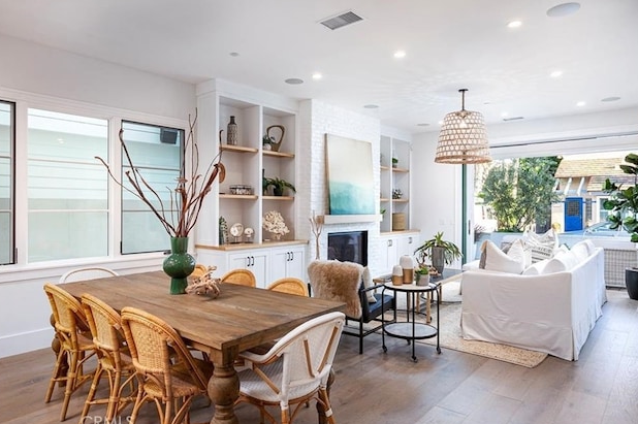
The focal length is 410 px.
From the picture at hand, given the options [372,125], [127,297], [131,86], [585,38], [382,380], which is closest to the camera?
[127,297]

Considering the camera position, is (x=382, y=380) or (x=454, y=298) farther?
(x=454, y=298)

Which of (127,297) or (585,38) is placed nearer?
(127,297)

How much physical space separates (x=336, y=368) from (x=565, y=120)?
6213 millimetres

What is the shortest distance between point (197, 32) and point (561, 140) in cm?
650

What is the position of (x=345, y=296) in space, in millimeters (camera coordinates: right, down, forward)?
(244, 786, 3822)

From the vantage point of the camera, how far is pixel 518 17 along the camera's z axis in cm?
334

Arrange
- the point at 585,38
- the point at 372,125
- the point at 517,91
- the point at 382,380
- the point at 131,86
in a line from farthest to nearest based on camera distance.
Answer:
the point at 372,125, the point at 517,91, the point at 131,86, the point at 585,38, the point at 382,380

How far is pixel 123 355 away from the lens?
251 cm

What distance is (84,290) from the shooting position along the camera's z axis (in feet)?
9.57

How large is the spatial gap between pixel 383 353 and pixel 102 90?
397 cm

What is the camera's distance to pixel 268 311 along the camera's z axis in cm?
235

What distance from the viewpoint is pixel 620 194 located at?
243 inches

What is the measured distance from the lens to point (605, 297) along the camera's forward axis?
5.86 metres

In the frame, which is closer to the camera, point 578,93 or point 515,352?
point 515,352

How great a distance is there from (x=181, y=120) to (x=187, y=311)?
11.1 feet

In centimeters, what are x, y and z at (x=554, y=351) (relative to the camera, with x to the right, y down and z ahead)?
(211, 125, 370)

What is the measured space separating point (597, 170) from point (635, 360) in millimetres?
5194

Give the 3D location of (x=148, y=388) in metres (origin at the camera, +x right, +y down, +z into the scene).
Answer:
(-0.90, 0.93, 2.15)

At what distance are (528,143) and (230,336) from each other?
7455 millimetres

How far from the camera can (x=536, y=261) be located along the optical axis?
5444 mm

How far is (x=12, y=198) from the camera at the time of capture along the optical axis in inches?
150

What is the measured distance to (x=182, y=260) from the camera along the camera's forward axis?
107 inches
